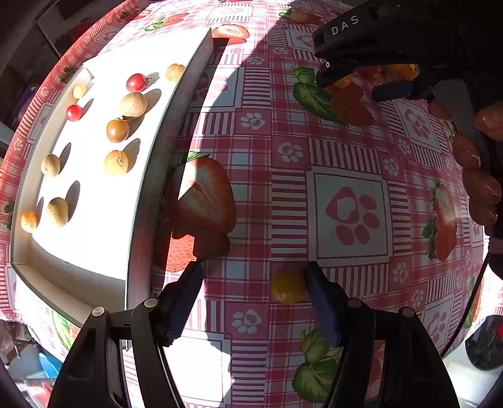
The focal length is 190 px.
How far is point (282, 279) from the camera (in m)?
0.110
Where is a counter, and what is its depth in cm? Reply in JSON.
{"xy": [346, 132], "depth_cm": 14.6}
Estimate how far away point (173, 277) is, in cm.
11.9
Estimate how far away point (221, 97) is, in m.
0.150
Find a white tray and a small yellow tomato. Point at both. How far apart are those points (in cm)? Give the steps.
White tray: at (138, 251), depth ~ 9.8 cm
Small yellow tomato: at (288, 287), depth ~ 10.6 cm
Difference across the image ~ 9.0 cm
Depth difference = 10.6 - 9.8 = 0.8 cm
Total distance = sqrt(difference across the image**2 + depth difference**2) = sqrt(9.0**2 + 0.8**2) = 9.0 cm
